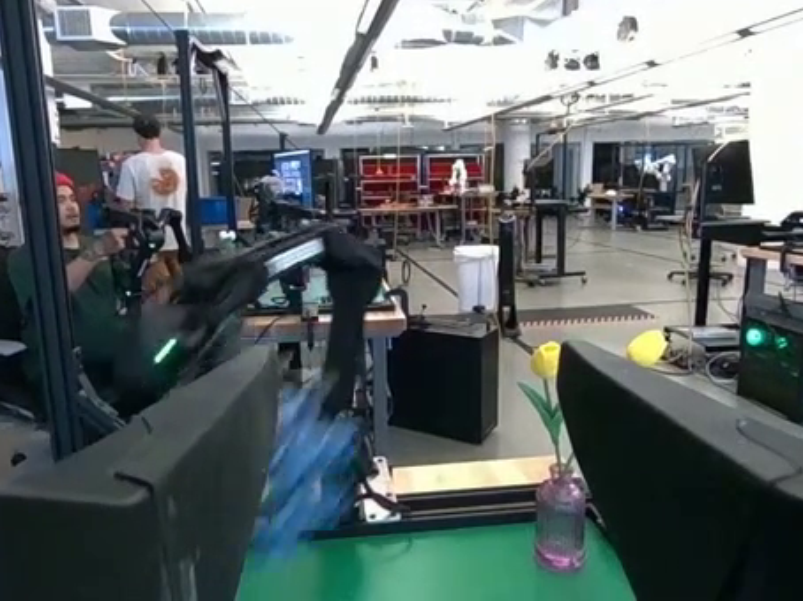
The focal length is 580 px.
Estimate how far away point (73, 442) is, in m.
0.771
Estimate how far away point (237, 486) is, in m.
0.080
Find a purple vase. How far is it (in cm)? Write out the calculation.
Location: (563, 495)
Opposite edges: (537, 518), (585, 519)
Size in pixels = sqrt((585 - 537)^2 + (519 - 518)^2) = 48 px
True size: about 5.9 cm
Depth = focal length * true size / size in pixels = 580 * 5.9 / 48 = 71.3 cm
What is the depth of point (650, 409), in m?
0.080
